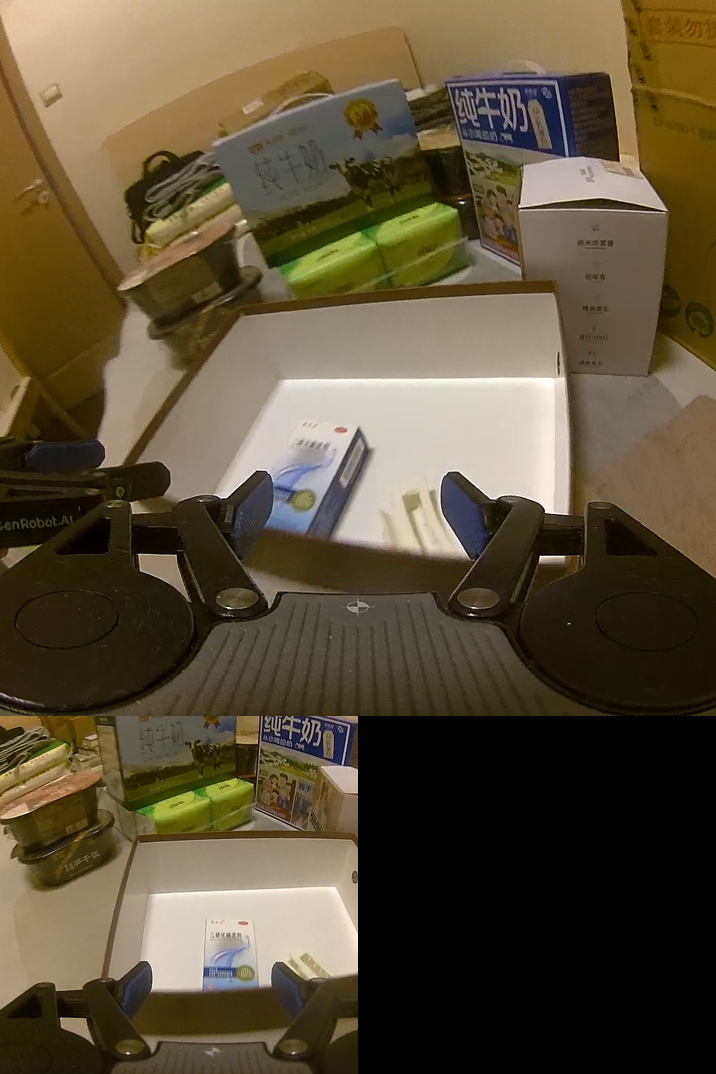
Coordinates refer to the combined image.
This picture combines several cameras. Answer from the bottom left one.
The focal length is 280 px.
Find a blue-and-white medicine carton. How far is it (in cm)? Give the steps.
Location: (231, 954)
Opposite edges: (204, 954), (256, 954)
Apparent size = 256 − 204 = 52 px
True size ≈ 6.4 cm
Depth = focal length × true size / apparent size = 280 × 6.4 / 52 = 34.5 cm
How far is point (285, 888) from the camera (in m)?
0.476
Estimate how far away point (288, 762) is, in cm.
55.0
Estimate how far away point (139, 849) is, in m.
0.398
